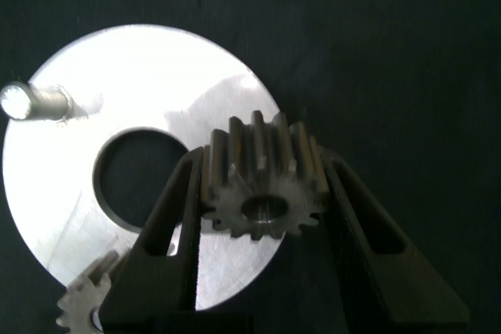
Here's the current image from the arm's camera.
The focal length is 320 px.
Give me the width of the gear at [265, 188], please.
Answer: roughly 4 centimetres
